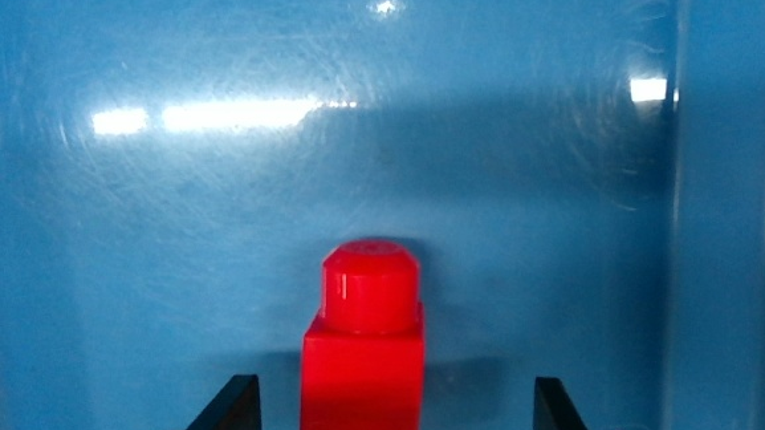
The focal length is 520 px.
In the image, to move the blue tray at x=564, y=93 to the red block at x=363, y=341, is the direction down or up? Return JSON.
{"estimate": "down"}
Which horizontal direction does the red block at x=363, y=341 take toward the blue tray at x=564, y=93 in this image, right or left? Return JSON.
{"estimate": "right"}
